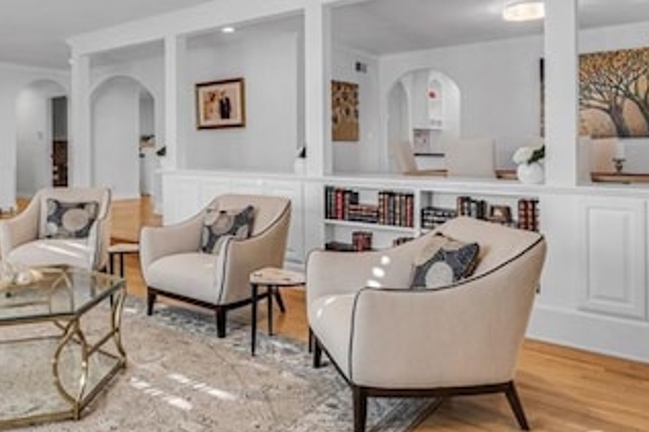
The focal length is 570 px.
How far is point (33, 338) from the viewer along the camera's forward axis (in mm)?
3178

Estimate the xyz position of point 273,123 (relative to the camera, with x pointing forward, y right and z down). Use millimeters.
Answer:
(6653, -628, -1088)

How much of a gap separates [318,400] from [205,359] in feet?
2.33

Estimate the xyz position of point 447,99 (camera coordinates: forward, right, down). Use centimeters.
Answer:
(1086, 209, -215)

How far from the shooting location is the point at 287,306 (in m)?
4.31

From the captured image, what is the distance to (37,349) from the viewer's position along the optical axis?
10.2ft

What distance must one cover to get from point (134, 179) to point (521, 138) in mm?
6308

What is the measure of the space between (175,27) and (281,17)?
1.12 meters

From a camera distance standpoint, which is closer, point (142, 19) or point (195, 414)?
point (195, 414)

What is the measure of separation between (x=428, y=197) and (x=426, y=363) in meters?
1.90

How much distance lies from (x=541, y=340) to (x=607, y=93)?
162 inches

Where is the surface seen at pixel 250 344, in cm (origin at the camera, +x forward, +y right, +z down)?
(341, -45, 73)

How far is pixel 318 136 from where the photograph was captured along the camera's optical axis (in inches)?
180

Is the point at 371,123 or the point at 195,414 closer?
the point at 195,414

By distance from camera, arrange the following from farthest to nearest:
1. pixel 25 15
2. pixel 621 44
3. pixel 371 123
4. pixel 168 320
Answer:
pixel 371 123 > pixel 621 44 > pixel 25 15 > pixel 168 320

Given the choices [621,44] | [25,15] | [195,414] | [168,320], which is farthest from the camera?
[621,44]

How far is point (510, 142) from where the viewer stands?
7.73 m

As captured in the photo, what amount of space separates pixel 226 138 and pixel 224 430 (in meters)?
5.05

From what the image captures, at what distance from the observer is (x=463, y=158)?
5726 mm

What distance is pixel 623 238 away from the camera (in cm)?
361

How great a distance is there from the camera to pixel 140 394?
268 cm

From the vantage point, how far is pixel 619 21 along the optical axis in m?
6.55
